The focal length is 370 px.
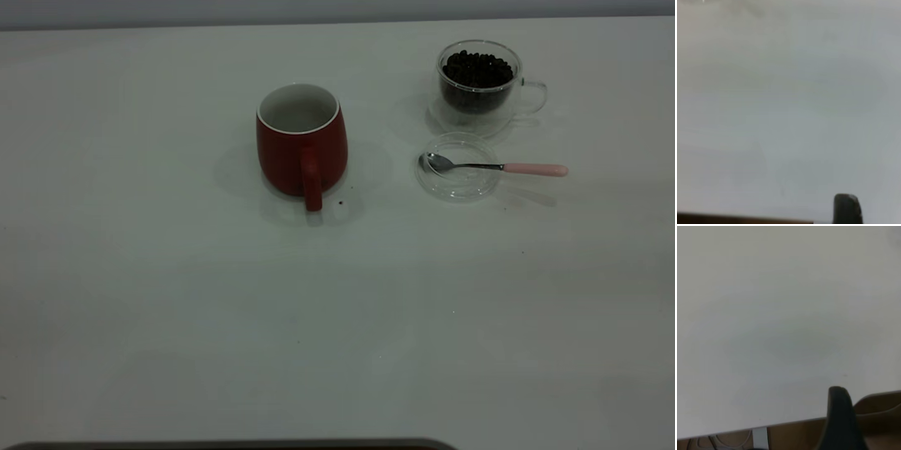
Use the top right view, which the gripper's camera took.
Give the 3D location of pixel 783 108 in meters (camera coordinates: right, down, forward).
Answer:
(-0.007, -0.004, 0.467)

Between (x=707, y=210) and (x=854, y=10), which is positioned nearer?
(x=707, y=210)

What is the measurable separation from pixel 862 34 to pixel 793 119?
0.150 meters

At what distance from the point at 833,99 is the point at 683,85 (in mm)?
189

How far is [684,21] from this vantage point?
0.496 meters

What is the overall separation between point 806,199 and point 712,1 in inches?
11.28

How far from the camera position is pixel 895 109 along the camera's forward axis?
47.1 centimetres

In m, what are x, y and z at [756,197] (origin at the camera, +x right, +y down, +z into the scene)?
(-0.037, 0.100, 0.433)

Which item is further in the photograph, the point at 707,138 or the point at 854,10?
the point at 854,10

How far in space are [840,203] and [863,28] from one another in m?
0.420

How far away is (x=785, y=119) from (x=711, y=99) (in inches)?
3.72

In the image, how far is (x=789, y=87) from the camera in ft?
1.559

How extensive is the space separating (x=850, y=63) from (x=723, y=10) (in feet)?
0.600

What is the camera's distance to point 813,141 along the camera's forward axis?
456 millimetres

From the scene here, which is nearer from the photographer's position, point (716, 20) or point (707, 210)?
point (707, 210)

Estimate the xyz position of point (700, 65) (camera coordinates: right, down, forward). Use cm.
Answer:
(-11.2, -5.8, 47.9)

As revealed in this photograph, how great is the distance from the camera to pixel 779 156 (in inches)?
17.67

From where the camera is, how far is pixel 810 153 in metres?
0.451

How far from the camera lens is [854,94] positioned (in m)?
0.475

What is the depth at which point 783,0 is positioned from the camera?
1.675ft

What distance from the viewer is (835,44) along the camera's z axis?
49.5 cm
